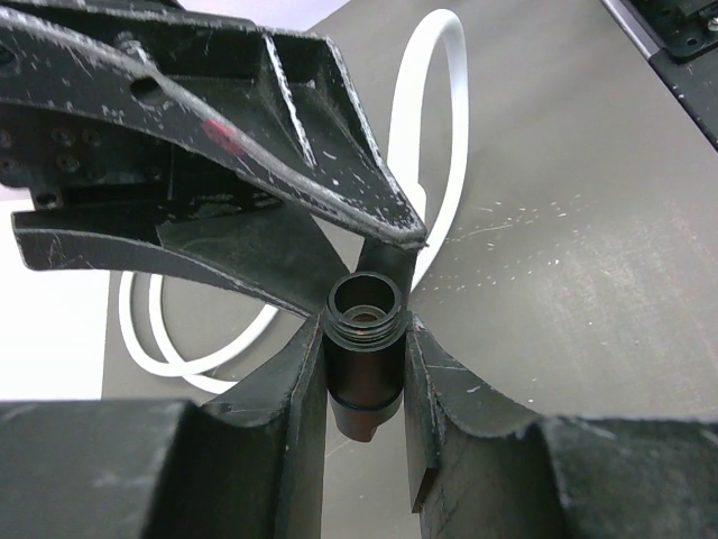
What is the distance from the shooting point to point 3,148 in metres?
0.126

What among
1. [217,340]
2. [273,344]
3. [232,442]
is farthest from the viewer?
[217,340]

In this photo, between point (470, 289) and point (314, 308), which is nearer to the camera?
point (314, 308)

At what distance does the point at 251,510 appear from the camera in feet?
0.185

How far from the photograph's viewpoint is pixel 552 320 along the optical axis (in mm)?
339

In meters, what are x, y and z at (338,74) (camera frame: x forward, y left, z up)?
(0.144, 0.009, 0.065)

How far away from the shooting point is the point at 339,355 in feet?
0.409

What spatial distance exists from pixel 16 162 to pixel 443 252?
32.6 cm

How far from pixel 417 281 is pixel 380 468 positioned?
0.537 feet

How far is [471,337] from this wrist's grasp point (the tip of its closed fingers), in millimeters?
236

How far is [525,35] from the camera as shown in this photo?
1.442ft

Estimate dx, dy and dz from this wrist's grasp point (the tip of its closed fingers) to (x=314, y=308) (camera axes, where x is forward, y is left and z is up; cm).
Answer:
(-0.4, 1.8, 0.7)

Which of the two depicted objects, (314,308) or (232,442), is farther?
(314,308)

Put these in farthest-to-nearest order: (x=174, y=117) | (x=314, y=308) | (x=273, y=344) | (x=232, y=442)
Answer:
(x=273, y=344)
(x=314, y=308)
(x=174, y=117)
(x=232, y=442)

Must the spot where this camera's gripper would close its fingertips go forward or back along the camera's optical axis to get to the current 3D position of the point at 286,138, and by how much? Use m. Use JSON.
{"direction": "back", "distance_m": 0.022}

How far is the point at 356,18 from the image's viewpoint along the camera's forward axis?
0.573m

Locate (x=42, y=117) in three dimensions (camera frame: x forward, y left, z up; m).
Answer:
(0.124, 0.093, 0.044)

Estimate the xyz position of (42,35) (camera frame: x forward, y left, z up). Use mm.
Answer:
(100, 74, 54)

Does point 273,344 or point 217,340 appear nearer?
point 273,344

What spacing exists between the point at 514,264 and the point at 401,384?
10.31 inches

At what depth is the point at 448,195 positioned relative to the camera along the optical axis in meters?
0.413

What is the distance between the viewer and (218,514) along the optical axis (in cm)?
4.6

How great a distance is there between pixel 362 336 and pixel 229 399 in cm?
4.8

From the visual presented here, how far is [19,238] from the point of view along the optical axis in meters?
0.138

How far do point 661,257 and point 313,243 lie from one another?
282 mm

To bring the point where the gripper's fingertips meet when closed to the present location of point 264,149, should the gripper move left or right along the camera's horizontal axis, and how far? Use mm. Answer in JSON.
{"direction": "left", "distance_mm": 28}

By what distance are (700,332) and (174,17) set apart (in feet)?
1.140
